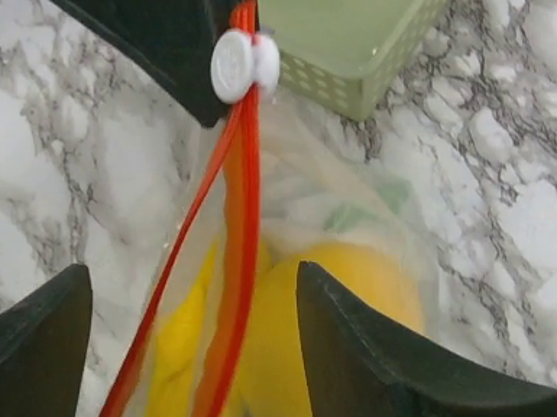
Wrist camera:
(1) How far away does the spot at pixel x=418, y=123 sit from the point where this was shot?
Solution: 0.40 metres or so.
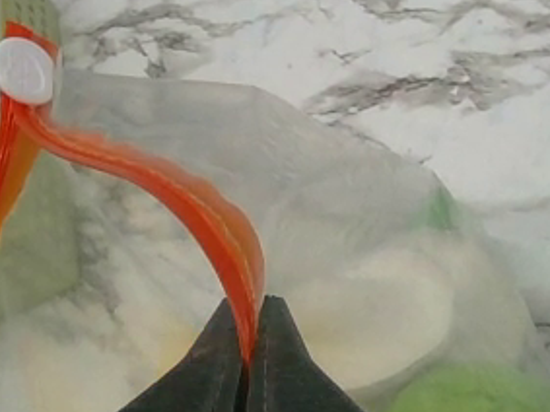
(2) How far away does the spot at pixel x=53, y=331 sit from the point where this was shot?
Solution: 0.46 metres or so.
